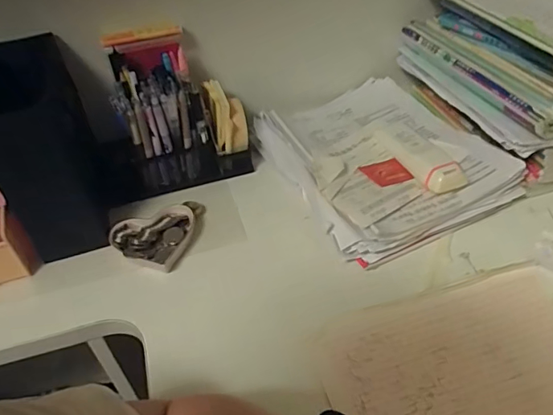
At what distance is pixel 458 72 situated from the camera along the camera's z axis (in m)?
0.64

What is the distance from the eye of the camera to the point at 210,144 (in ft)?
2.13

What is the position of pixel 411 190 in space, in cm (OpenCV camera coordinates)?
(16.1, -2.1, 58.0)

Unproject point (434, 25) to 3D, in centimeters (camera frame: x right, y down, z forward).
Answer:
(22.7, -26.1, 69.6)

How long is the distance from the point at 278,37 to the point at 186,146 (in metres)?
0.35

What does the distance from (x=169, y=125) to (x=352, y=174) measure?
234 millimetres

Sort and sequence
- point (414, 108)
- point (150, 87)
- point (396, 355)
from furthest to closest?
point (414, 108) → point (150, 87) → point (396, 355)

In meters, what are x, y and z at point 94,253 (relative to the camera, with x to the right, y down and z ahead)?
(-0.220, 0.056, 0.587)

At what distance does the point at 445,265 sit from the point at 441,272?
0.040 ft

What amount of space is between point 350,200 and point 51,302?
35.2cm

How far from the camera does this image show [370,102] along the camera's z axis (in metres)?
0.74

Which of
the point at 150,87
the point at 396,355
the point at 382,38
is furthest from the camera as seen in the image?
the point at 382,38

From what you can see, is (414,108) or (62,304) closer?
(62,304)

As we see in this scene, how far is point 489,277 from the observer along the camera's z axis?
1.694 ft

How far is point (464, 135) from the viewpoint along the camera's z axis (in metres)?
0.67

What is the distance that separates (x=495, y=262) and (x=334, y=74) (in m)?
0.56

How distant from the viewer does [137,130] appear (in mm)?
588

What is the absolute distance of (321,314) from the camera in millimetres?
495

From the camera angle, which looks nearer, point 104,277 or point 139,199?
point 104,277

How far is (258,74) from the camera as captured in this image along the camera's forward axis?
963mm

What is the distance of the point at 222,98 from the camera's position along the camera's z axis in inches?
25.69

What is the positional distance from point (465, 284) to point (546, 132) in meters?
0.19
